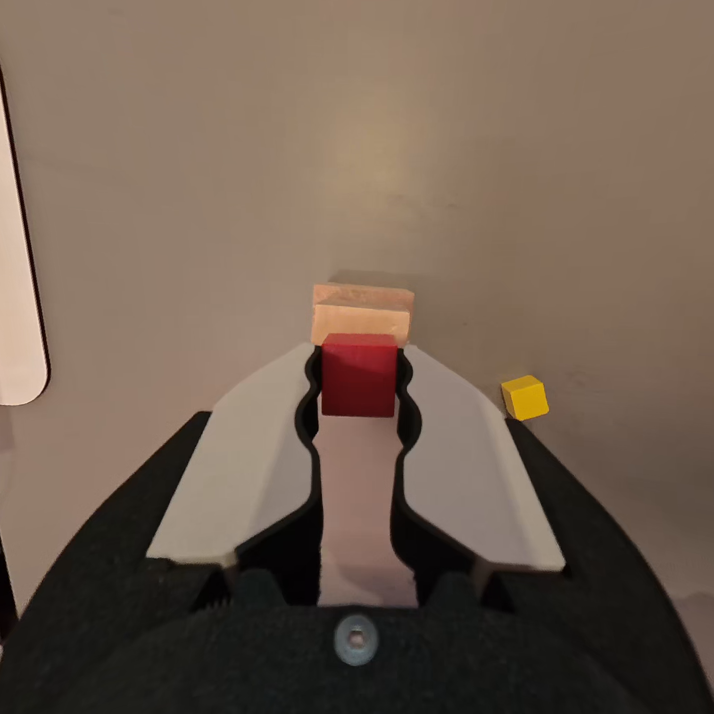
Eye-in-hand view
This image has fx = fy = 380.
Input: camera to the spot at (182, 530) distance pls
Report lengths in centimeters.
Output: Approximately 6.5 centimeters
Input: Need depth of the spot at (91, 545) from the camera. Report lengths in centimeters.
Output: Approximately 6.2 centimeters
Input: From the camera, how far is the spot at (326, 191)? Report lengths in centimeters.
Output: Approximately 23.0 centimeters
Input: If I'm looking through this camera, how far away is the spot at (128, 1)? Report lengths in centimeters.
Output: Approximately 21.5 centimeters
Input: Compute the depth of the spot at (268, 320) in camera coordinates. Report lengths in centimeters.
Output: Approximately 24.8 centimeters
